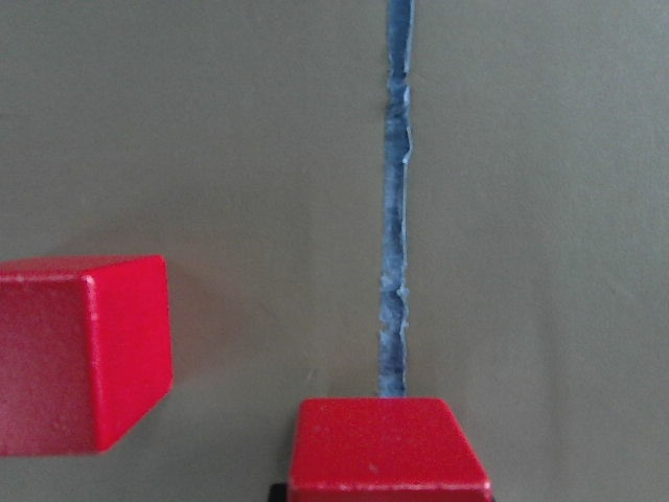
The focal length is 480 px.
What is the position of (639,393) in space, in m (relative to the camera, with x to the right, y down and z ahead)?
(0.106, 0.050, 0.168)

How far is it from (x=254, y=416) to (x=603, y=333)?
12.6 cm

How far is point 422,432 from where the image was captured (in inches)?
5.24

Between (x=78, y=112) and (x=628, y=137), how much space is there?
0.617 feet

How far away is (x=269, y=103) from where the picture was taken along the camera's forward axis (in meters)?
0.165

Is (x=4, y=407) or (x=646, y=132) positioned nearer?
(x=4, y=407)

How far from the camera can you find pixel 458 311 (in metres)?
0.168

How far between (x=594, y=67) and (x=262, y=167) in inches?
4.56

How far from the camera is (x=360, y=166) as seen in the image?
0.544 ft

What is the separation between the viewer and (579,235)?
0.165 metres

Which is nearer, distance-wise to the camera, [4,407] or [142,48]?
[4,407]

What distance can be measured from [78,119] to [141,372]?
3.58 inches

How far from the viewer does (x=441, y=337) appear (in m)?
0.169

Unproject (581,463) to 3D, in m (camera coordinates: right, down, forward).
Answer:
(0.087, 0.076, 0.171)

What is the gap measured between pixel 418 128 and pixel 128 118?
100 mm

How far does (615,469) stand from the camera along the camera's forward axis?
0.559ft

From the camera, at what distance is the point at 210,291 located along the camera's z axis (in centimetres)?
17.1

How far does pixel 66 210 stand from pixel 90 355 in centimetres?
7.2

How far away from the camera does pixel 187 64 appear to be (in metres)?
0.165

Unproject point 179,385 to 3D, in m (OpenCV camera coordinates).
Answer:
(-0.056, 0.049, 0.174)

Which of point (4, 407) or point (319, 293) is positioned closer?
point (4, 407)
